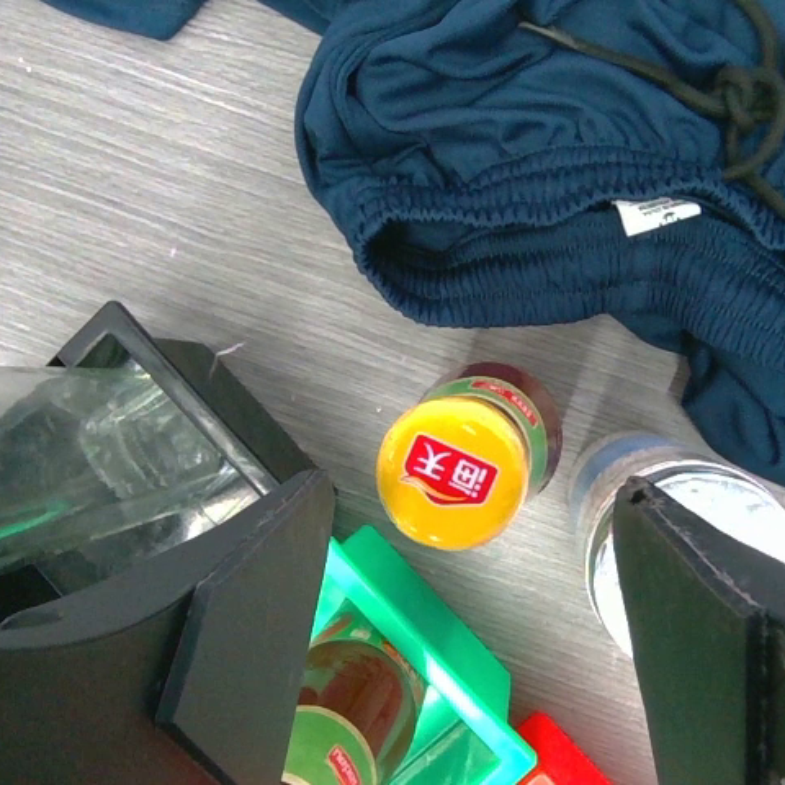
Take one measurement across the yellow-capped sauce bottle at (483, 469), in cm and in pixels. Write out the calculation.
Actual size ≈ 3.1 cm
Endpoints: (418, 404), (519, 505)
Size in the image = √((519 - 418)² + (505 - 404)²) = 143 px
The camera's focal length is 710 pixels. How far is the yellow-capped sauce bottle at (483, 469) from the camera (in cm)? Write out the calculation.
Depth = focal length · actual size / size in the image = 710 · 3.1 / 143 = 15.4 cm
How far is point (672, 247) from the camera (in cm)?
29.3
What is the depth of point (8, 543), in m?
0.192
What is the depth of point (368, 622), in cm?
27.5
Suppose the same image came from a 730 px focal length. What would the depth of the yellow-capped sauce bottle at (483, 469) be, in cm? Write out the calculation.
Depth = focal length · actual size / size in the image = 730 · 3.1 / 143 = 15.8 cm
